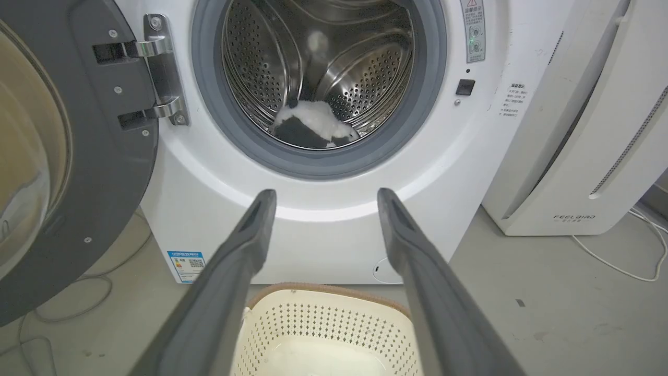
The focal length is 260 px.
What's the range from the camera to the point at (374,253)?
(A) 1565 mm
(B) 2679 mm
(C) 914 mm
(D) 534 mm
(D)

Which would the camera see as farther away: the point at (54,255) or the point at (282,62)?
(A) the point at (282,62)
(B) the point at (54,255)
(A)

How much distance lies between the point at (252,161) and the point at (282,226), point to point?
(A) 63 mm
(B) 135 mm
(B)

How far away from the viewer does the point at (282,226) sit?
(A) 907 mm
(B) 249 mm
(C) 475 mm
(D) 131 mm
(C)

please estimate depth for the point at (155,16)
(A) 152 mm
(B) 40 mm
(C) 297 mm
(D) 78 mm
(C)

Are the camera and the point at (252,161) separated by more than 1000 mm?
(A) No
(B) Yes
(A)

